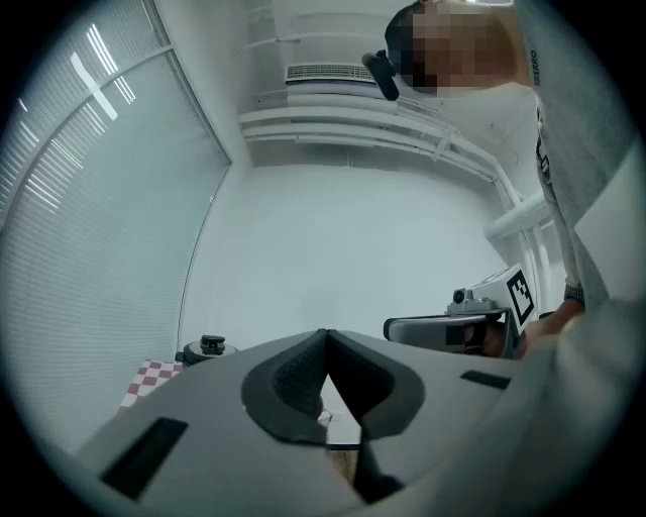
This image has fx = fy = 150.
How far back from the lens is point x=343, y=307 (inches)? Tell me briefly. Relative to the camera, point x=343, y=307 sits at a depth of 39.4in.
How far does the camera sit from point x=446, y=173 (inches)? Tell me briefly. Point x=446, y=173 sits 57.0in from the camera.
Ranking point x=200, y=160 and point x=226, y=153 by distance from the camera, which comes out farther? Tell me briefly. For point x=200, y=160 versus point x=226, y=153, the deeper object is point x=226, y=153.
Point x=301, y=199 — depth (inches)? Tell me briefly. Looking through the camera, point x=301, y=199 is about 50.8in away.
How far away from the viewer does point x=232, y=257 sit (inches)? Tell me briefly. The camera is separated from point x=232, y=257 by 44.4in.
